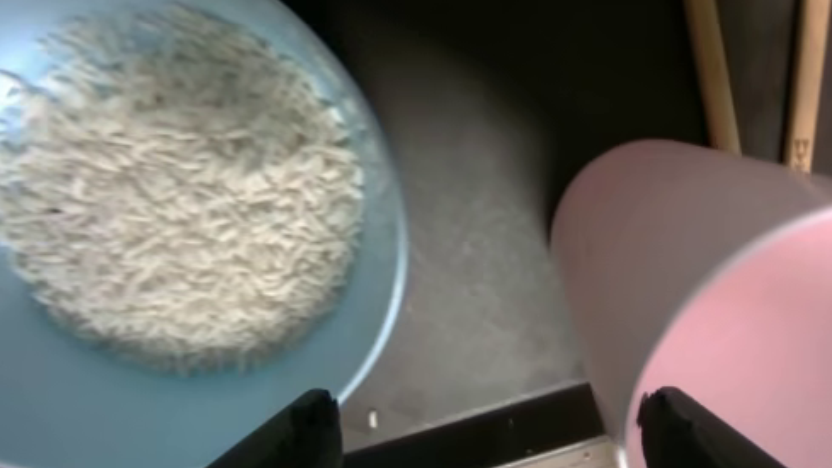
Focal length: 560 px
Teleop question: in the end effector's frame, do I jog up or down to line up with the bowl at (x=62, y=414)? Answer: Down
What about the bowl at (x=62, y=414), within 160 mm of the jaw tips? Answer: Yes
